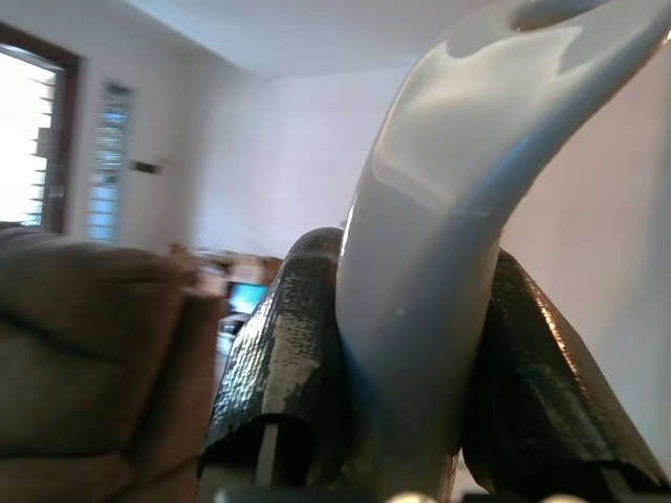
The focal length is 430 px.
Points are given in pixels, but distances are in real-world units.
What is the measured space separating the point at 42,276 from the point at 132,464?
41.7 cm

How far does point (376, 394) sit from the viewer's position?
6.1 centimetres

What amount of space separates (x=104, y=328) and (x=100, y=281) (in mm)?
90

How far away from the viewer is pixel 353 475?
0.066 m

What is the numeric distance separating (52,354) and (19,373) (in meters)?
0.079

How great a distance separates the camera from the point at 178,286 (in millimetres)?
881

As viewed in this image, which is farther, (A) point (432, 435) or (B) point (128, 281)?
(B) point (128, 281)

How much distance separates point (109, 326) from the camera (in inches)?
31.46

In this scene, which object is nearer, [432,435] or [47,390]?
[432,435]

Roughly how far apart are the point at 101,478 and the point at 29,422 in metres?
0.169

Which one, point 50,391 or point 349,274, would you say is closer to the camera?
point 349,274

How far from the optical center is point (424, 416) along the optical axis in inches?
2.40

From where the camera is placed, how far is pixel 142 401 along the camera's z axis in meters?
0.827

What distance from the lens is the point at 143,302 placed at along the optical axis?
0.812 metres

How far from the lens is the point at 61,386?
791 mm

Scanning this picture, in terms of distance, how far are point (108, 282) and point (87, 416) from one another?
0.247 metres

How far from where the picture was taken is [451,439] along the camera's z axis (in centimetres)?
6.4

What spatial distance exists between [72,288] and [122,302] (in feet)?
0.364

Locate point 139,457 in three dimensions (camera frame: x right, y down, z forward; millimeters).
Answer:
(-383, 414, 828)

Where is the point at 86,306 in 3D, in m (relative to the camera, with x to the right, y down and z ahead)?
(-0.476, 0.116, 0.808)

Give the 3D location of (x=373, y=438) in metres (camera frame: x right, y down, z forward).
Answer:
(0.006, 0.029, 0.064)
